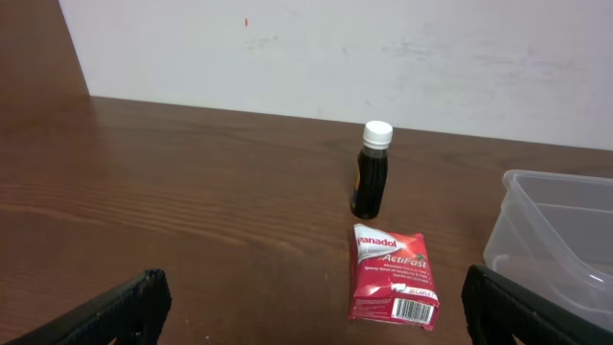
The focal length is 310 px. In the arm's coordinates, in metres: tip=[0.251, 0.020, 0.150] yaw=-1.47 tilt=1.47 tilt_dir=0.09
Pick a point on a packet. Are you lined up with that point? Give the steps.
Packet: at (395, 298)
Spot straight below the gripper: below the picture
Gap right in the picture ≈ 0.080 m
Gap up in the picture ≈ 0.095 m
Picture right, in the arm's axes = (cos(yaw), sin(yaw)) = (cos(-1.47), sin(-1.47)) = (0.101, -0.995)
Picture up, in the arm's axes = (-sin(yaw), cos(yaw)) = (0.995, 0.101)
Move = gap right × picture right + gap up × picture up = 0.080 × (0.101, -0.995) + 0.095 × (0.995, 0.101) = (0.103, -0.070) m
Goal = tip + move = (0.251, 0.020) + (0.103, -0.070) = (0.354, -0.050) m
Distance to move = √(0.103² + (-0.070)²) = 0.125 m
Lined up (within 0.02 m)? 0.125 ≥ 0.02, so no
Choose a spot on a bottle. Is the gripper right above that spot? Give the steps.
Bottle: at (371, 175)
Spot straight below the gripper: below the picture
Gap right in the picture ≈ 0.075 m
Gap up in the picture ≈ 0.224 m
Picture right, in the arm's axes = (cos(yaw), sin(yaw)) = (cos(-1.47), sin(-1.47)) = (0.101, -0.995)
Picture up, in the arm's axes = (-sin(yaw), cos(yaw)) = (0.995, 0.101)
Move = gap right × picture right + gap up × picture up = 0.075 × (0.101, -0.995) + 0.224 × (0.995, 0.101) = (0.230, -0.052) m
Goal = tip + move = (0.251, 0.020) + (0.230, -0.052) = (0.481, -0.032) m
Distance to move = √(0.230² + (-0.052)²) = 0.236 m
Lined up (within 0.02 m)? 0.236 ≥ 0.02, so no
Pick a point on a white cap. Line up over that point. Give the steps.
White cap: at (377, 129)
Spot straight below the gripper: below the picture
Gap right in the picture ≈ 0.074 m
Gap up in the picture ≈ 0.232 m
Picture right, in the arm's axes = (cos(yaw), sin(yaw)) = (cos(-1.47), sin(-1.47)) = (0.101, -0.995)
Picture up, in the arm's axes = (-sin(yaw), cos(yaw)) = (0.995, 0.101)
Move = gap right × picture right + gap up × picture up = 0.074 × (0.101, -0.995) + 0.232 × (0.995, 0.101) = (0.238, -0.050) m
Goal = tip + move = (0.251, 0.020) + (0.238, -0.050) = (0.489, -0.030) m
Distance to move = √(0.238² + (-0.050)²) = 0.243 m
Lined up already (within 0.02 m)? 0.243 ≥ 0.02, so no
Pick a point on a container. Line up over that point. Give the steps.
Container: at (550, 244)
Spot straight below the gripper: below the picture
Gap right in the picture ≈ 0.181 m
Gap up in the picture ≈ 0.099 m
Picture right, in the arm's axes = (cos(yaw), sin(yaw)) = (cos(-1.47), sin(-1.47)) = (0.101, -0.995)
Picture up, in the arm's axes = (-sin(yaw), cos(yaw)) = (0.995, 0.101)
Move = gap right × picture right + gap up × picture up = 0.181 × (0.101, -0.995) + 0.099 × (0.995, 0.101) = (0.117, -0.170) m
Goal = tip + move = (0.251, 0.020) + (0.117, -0.170) = (0.368, -0.150) m
Distance to move = √(0.117² + (-0.170)²) = 0.206 m
Lined up already (within 0.02 m)? 0.206 ≥ 0.02, so no
